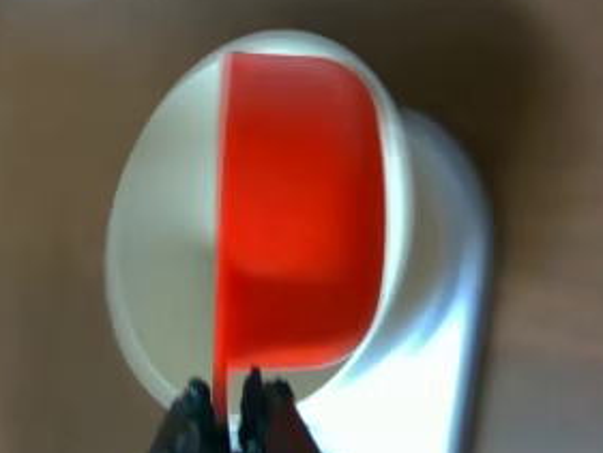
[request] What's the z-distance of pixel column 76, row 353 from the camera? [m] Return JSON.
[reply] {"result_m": 0.514}
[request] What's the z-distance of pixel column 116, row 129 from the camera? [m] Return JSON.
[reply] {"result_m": 0.527}
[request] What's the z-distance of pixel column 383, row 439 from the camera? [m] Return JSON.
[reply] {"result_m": 0.339}
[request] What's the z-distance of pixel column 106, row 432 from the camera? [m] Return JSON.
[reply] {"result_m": 0.481}
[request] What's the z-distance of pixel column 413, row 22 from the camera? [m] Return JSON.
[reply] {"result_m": 0.386}
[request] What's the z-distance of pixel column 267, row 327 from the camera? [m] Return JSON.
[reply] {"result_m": 0.098}
